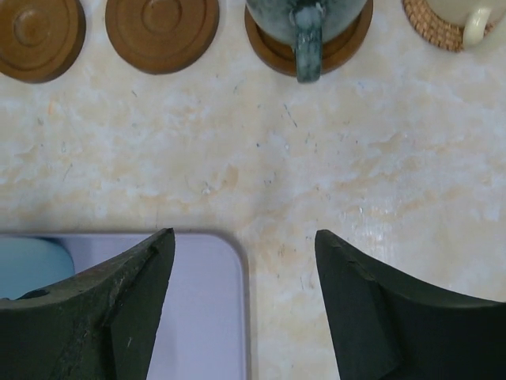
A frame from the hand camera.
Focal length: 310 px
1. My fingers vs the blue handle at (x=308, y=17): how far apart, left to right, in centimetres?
Best guess: 3.9 centimetres to the right.
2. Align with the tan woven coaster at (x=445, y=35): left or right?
The tan woven coaster at (x=445, y=35)? right.
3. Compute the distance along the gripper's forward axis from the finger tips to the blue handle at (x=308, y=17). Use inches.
Estimated 5.0 inches.
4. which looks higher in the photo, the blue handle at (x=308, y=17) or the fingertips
The blue handle at (x=308, y=17) is higher in the photo.
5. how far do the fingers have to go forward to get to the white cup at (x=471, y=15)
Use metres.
0.170 metres from the fingertips.
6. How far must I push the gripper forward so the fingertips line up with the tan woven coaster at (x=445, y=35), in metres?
About 0.182 metres, forward only.
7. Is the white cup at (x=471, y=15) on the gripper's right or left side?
I'm going with right.
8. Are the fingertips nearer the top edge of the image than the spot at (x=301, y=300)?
Yes.
